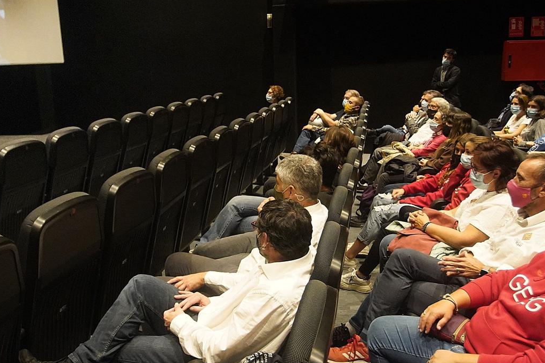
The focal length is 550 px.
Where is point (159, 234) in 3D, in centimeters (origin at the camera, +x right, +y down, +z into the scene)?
(-56, 26, 269)

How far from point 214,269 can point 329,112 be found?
26.7 ft

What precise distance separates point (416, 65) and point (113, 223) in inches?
340

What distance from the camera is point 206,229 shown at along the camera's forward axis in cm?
403

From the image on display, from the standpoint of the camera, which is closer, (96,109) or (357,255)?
(357,255)

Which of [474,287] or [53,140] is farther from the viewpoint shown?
[53,140]

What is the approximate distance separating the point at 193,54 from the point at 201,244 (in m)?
7.63

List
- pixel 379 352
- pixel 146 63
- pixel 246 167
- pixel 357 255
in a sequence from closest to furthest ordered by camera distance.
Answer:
pixel 379 352, pixel 357 255, pixel 246 167, pixel 146 63

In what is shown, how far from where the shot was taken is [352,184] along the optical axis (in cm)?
308

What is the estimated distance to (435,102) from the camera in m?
6.34

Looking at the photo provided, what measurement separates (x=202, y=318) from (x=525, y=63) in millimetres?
9025

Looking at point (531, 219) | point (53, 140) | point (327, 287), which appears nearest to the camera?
point (327, 287)

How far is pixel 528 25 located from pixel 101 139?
26.5 ft

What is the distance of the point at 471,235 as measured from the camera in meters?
2.70

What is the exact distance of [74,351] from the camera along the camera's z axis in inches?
73.2

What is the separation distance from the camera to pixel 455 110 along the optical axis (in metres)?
4.83

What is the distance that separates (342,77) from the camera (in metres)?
10.0

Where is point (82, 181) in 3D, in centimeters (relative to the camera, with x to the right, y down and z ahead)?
(-124, 0, 353)

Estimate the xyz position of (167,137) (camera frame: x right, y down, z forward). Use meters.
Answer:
(-1.07, -0.45, 5.50)

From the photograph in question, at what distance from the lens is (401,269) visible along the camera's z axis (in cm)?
245

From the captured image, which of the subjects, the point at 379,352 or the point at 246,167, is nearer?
the point at 379,352

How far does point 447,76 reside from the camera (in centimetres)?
911

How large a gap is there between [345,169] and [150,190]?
1.14 m
